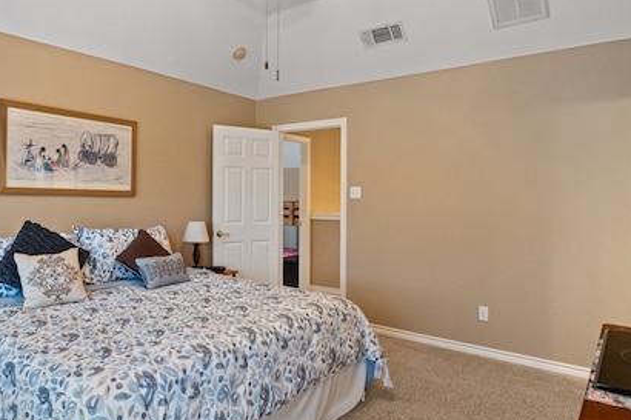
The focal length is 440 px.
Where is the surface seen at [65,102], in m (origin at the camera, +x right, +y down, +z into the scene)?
(-1.98, -0.86, 3.30)

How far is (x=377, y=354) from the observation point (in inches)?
114

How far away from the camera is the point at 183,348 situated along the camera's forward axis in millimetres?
1849

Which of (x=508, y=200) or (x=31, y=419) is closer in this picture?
(x=31, y=419)

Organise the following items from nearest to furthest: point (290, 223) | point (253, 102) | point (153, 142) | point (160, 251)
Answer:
point (160, 251) → point (153, 142) → point (253, 102) → point (290, 223)

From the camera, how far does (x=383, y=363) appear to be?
9.62ft

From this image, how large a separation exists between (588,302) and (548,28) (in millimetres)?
2077

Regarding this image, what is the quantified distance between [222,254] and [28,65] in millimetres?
2419

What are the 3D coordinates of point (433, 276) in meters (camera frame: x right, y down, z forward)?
(1.05, 0.60, 4.19)

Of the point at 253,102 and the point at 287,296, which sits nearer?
the point at 287,296

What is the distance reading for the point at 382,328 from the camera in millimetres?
4467

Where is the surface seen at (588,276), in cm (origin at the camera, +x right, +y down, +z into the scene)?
(201, 49, 356)

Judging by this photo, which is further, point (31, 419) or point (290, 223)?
point (290, 223)

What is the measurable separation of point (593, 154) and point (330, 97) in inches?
92.5

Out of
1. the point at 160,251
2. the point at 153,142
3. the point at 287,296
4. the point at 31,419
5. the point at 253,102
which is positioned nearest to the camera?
the point at 31,419

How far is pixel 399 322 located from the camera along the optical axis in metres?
4.37

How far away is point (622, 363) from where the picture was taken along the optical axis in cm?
165

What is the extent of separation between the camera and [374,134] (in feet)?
14.6

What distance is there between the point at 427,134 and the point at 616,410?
3200 millimetres

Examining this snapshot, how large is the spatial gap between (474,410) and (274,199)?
2832 millimetres

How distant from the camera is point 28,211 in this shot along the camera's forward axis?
10.2 ft

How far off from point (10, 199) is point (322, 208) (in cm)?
432

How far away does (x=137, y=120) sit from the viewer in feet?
12.7
